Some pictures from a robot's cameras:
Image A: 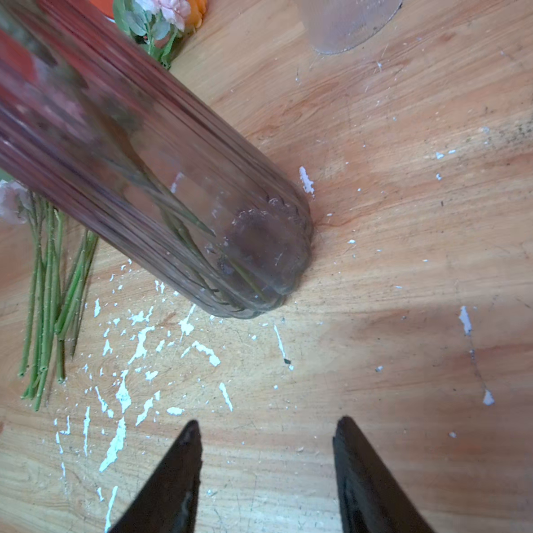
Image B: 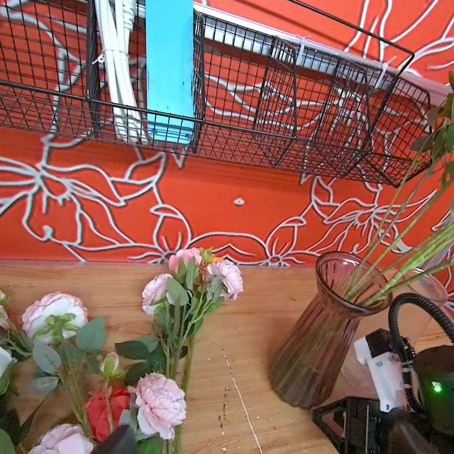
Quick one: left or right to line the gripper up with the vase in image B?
right
